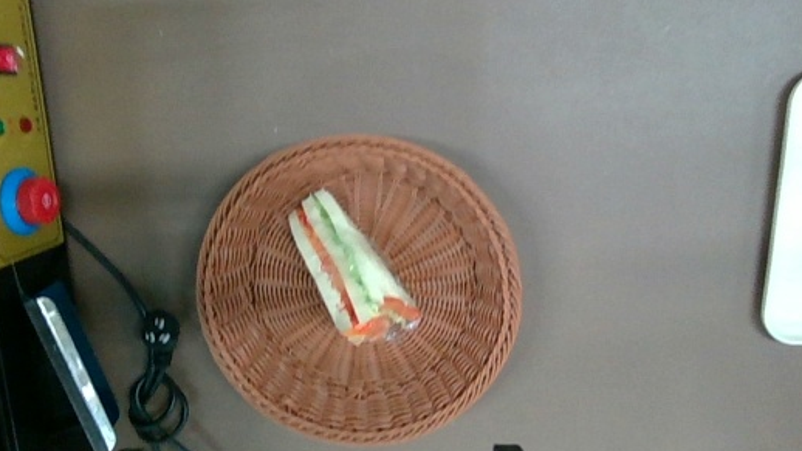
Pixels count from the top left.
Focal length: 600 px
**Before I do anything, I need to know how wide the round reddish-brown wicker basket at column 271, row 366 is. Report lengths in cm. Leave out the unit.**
29.3

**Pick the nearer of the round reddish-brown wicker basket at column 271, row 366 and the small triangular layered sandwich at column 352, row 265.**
small triangular layered sandwich

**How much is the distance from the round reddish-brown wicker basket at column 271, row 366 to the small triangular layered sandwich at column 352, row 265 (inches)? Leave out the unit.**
6.6

